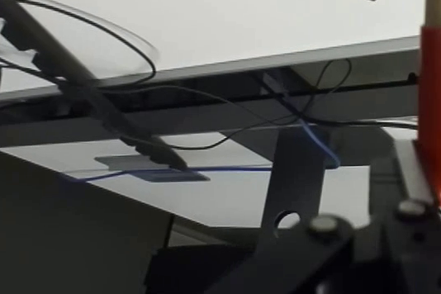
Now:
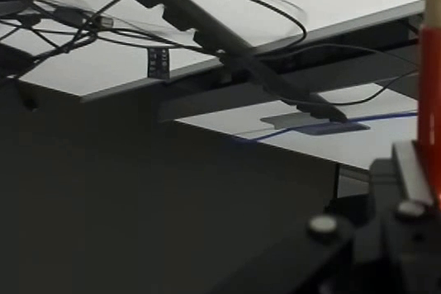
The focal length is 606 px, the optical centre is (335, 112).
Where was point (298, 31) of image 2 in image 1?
[148, 69]
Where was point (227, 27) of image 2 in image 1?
[71, 54]
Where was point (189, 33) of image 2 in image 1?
[28, 54]
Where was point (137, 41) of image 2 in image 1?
out of view
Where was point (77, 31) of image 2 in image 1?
out of view
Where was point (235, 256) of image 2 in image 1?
out of view
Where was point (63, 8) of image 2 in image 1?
out of view
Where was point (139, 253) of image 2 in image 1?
out of view
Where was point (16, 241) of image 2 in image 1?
out of view
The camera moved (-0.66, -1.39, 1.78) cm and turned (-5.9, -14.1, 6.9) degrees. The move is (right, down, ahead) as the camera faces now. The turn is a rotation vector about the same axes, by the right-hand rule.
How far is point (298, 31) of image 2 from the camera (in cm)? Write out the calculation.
Match in image 1: (148, 69)
Lens distortion: small
Corrected for the turn = (148, 69) rotated by (5.9, 14.1, -6.9) degrees = (294, 22)
Shift in y = 22 − 31 = -9 px, too small to triangulate
Estimated depth ≈ 72.6 cm
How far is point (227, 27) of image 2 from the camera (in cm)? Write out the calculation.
Match in image 1: (71, 54)
Lens distortion: small
Corrected for the turn = (71, 54) rotated by (5.9, 14.1, -6.9) degrees = (224, 18)
Shift in y = 18 − 27 = -9 px, too small to triangulate
Estimated depth ≈ 73.3 cm
